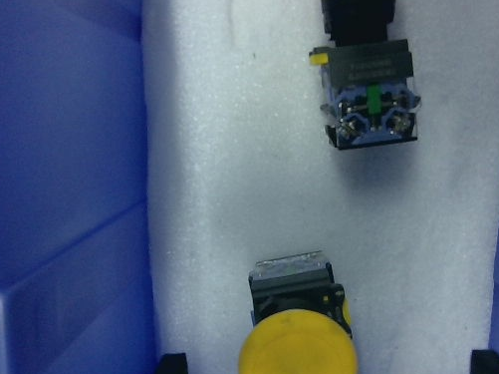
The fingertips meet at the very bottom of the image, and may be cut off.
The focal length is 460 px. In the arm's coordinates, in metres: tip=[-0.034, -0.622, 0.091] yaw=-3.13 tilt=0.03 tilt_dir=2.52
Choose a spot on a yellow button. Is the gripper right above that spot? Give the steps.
Yellow button: at (297, 372)
Spot straight below the gripper: (325, 364)
Error right in the image ≈ -0.010 m
Error up in the image ≈ 0.005 m
Image right, in the arm's axes = (cos(yaw), sin(yaw)) = (cos(-3.13), sin(-3.13)) = (-1.000, -0.012)
Image up, in the arm's axes = (-sin(yaw), cos(yaw)) = (0.012, -1.000)
Move = error right × image right + error up × image up = -0.010 × (-1.000, -0.012) + 0.005 × (0.012, -1.000) = (0.010, -0.005) m
New position = tip + move = (-0.034, -0.622) + (0.010, -0.005) = (-0.024, -0.627) m
Distance to move = √(0.010² + (-0.005)²) = 0.011 m
Lined up (within 0.02 m)? 0.011 < 0.02, so yes
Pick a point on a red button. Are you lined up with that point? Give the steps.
Red button: at (367, 87)
Spot straight below the gripper: (325, 364)
Error right in the image ≈ 0.020 m
Error up in the image ≈ 0.097 m
Image right, in the arm's axes = (cos(yaw), sin(yaw)) = (cos(-3.13), sin(-3.13)) = (-1.000, -0.012)
Image up, in the arm's axes = (-sin(yaw), cos(yaw)) = (0.012, -1.000)
Move = error right × image right + error up × image up = 0.020 × (-1.000, -0.012) + 0.097 × (0.012, -1.000) = (-0.019, -0.097) m
New position = tip + move = (-0.034, -0.622) + (-0.019, -0.097) = (-0.053, -0.719) m
Distance to move = √((-0.019)² + (-0.097)²) = 0.099 m
Lined up (within 0.02 m)? 0.099 ≥ 0.02, so no
